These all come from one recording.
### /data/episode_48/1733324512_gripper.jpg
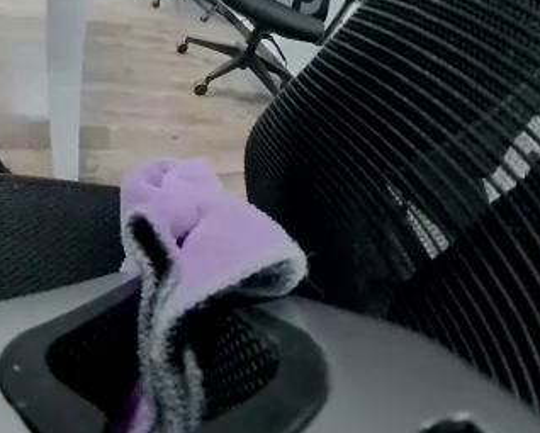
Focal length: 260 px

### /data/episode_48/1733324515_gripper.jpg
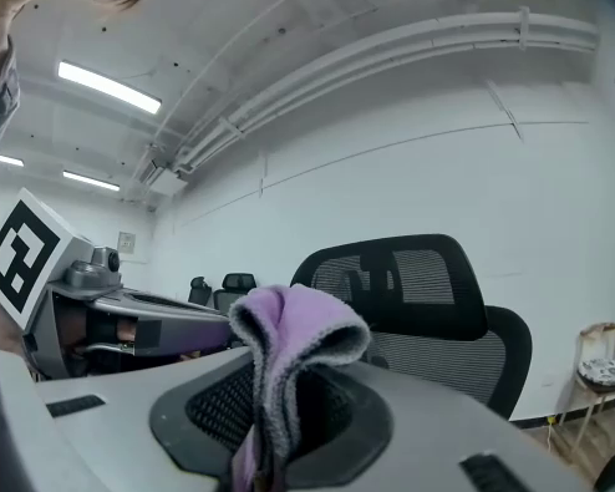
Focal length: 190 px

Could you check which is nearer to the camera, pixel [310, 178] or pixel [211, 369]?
pixel [211, 369]
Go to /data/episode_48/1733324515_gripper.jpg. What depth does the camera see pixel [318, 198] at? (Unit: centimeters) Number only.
168.4
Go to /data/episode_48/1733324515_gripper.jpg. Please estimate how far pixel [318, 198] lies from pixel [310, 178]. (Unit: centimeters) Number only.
24.2
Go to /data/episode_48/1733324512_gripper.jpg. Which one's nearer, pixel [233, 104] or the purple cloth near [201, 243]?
purple cloth near [201, 243]
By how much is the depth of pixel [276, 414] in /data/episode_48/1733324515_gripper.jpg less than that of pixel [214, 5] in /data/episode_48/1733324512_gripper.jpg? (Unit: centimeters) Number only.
161.8
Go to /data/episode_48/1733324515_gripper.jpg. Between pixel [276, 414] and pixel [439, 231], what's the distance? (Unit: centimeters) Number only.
142.2
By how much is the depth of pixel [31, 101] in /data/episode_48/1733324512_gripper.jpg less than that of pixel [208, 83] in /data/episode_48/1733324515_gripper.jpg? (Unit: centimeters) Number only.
135.1
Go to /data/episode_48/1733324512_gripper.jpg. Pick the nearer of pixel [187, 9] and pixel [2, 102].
pixel [2, 102]
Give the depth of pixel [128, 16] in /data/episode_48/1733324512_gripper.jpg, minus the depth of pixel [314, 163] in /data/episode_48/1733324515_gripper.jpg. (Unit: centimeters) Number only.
-72.6
